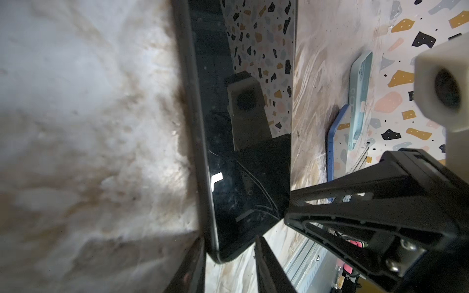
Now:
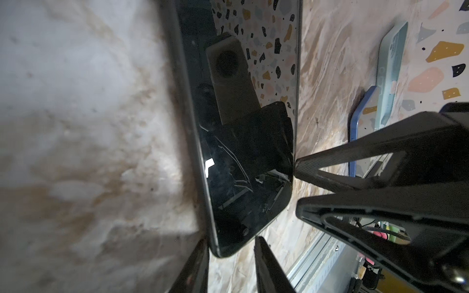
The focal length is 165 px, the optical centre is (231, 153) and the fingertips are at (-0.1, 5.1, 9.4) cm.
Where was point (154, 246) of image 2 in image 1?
[133, 261]
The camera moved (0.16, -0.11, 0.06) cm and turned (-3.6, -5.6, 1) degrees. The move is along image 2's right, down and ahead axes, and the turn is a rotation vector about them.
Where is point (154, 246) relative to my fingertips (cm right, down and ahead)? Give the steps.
Same point in image 1: (133, 261)
Lens distortion: small
Without the rotation = (133, 261) rotated by (3.6, 5.6, -1) degrees = (158, 243)
Parallax in x = 158 − 154 = 4 px, too small to triangulate
Estimated depth ≈ 7.7 cm
Right of the camera ≈ -3.6 cm
Down from the camera ≈ 4.0 cm
Offset = (right, down, depth) − fingertips = (-3.6, 4.0, 7.7) − (-0.1, 5.1, 9.4) = (-3.5, -1.1, -1.7) cm
Between the fingers? maybe
